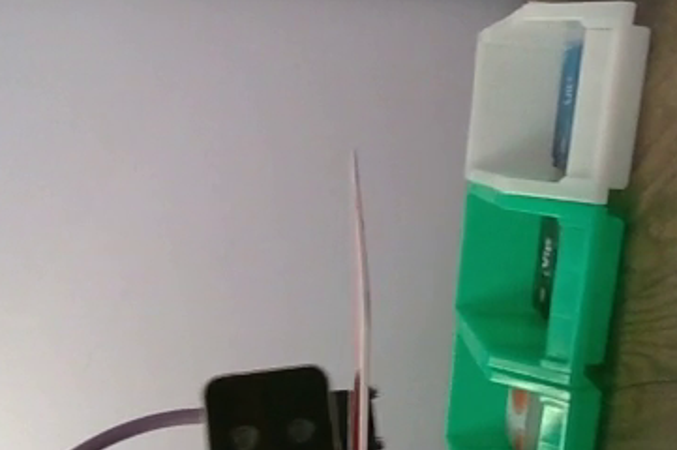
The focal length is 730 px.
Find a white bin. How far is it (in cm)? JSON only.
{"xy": [552, 104], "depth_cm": 60.6}
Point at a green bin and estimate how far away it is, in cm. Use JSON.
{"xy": [533, 368], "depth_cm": 49.8}
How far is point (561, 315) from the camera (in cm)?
48.4
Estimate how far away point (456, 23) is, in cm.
83.6
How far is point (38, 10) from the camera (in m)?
0.81
